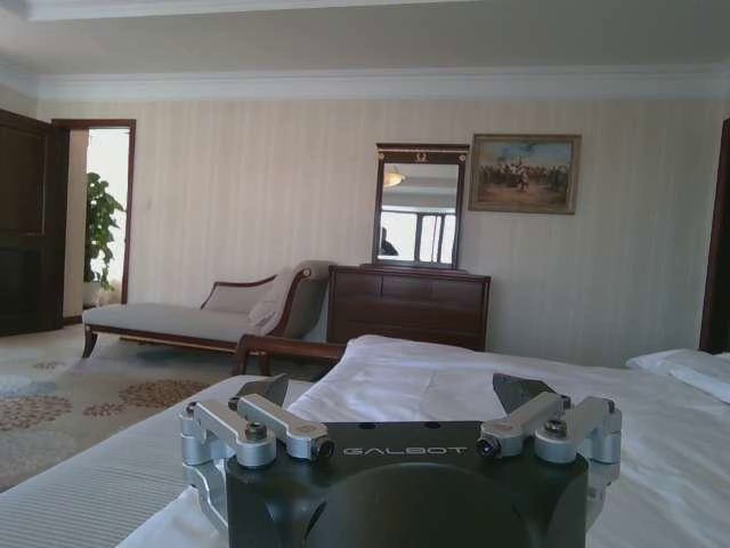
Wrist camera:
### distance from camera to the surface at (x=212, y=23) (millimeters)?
3030 millimeters

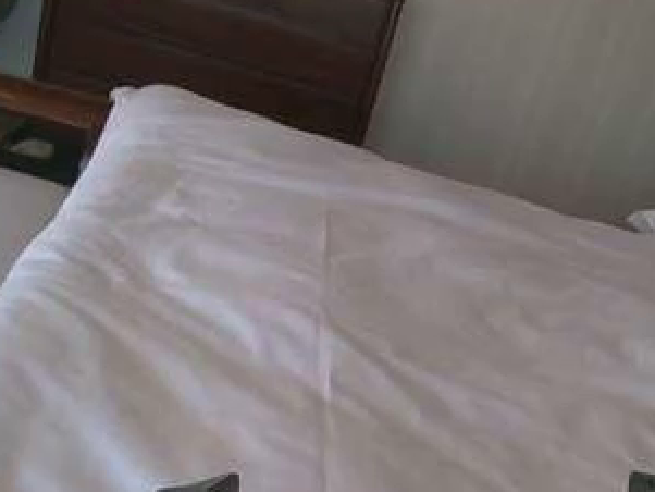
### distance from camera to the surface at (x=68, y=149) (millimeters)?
2940 millimeters

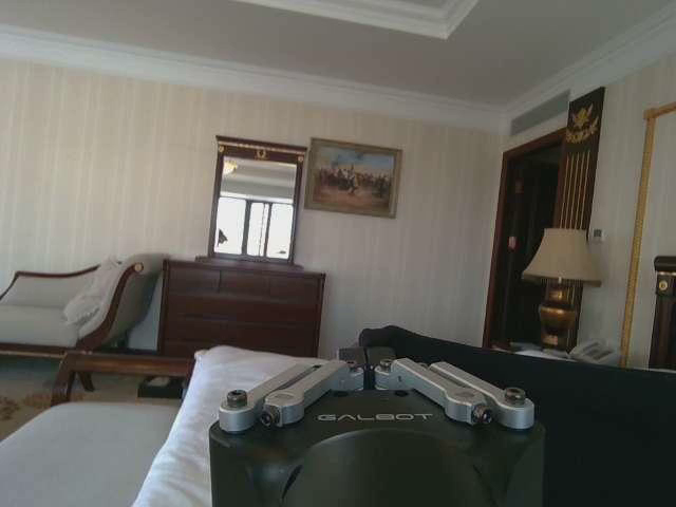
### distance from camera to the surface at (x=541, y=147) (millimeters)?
3159 millimeters

